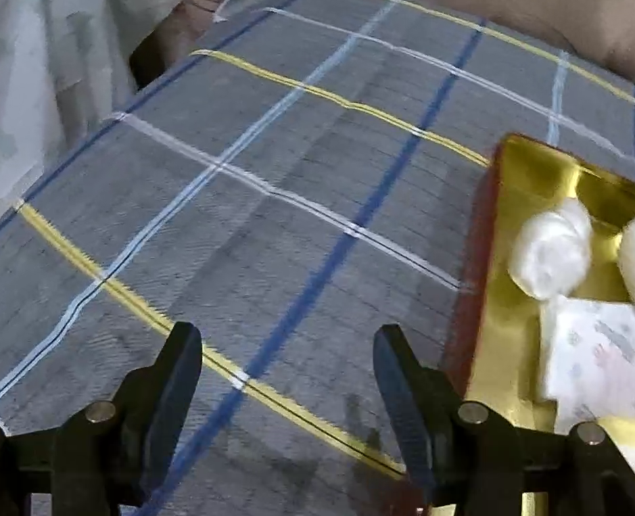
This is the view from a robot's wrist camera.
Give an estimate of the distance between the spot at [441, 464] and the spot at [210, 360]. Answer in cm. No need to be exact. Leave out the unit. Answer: 15
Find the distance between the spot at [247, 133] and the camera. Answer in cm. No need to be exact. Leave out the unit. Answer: 29
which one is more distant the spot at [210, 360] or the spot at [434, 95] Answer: spot at [434, 95]
